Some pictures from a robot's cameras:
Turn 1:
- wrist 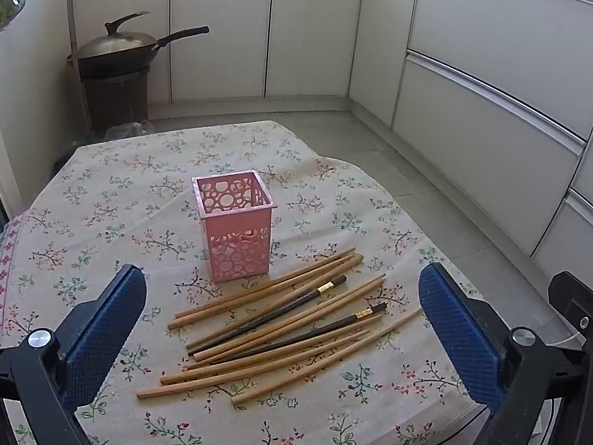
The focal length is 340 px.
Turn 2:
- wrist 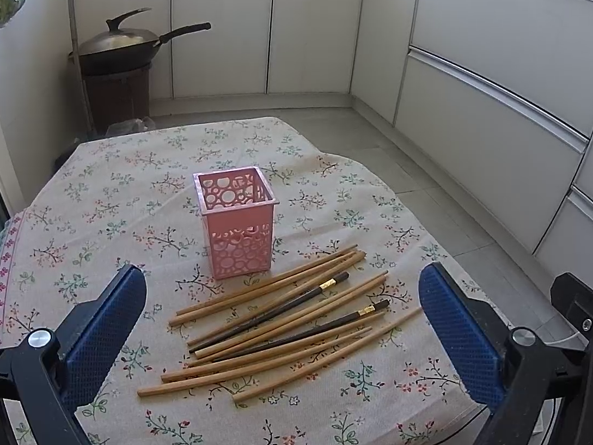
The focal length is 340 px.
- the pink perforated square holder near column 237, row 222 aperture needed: 0.071 metres
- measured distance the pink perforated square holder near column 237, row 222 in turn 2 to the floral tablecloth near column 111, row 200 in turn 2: 0.255 metres
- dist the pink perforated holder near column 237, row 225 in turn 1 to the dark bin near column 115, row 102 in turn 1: 0.885 metres
